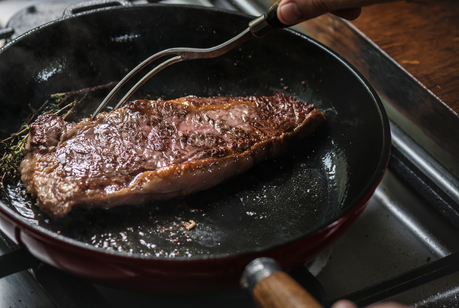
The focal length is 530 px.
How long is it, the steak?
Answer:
about 8.6 inches
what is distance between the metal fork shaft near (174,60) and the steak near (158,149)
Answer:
about 2.7 inches
